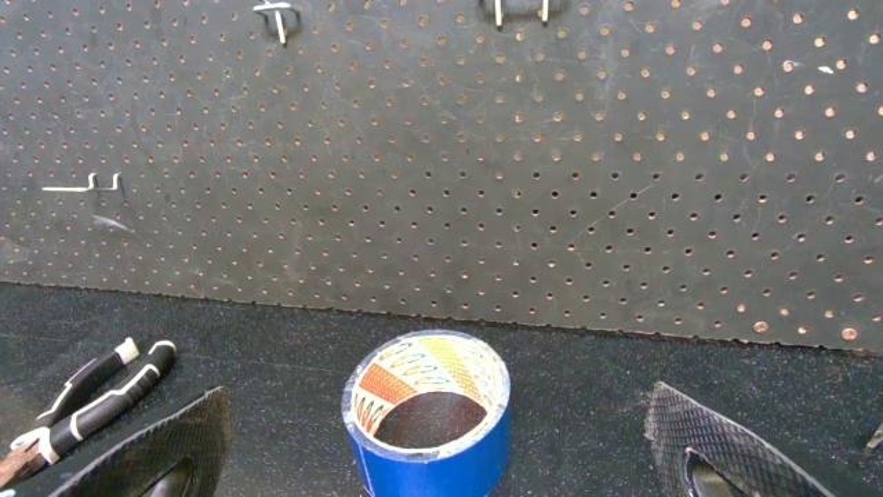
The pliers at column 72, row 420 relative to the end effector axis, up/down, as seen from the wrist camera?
15.5 cm down
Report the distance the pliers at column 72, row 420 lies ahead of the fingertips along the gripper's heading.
12.3 cm
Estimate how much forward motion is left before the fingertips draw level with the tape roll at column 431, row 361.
14.1 cm
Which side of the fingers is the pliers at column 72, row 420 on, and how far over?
23.6 cm left
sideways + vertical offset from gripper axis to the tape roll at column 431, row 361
0.8 cm left, 11.8 cm down
